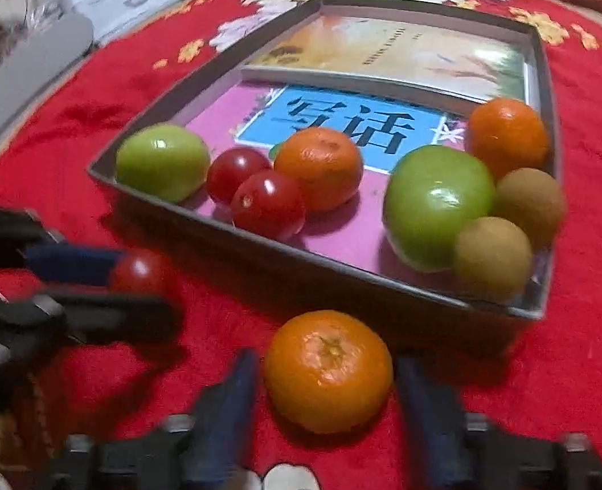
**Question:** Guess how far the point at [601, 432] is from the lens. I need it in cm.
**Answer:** about 7.4 cm

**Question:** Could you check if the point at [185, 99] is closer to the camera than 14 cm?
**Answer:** no

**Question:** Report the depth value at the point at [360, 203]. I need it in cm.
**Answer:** about 15.7 cm

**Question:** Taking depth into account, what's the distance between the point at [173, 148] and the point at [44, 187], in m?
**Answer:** about 0.171 m

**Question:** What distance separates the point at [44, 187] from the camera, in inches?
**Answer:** about 9.1 in

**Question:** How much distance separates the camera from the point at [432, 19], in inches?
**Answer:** about 10.5 in

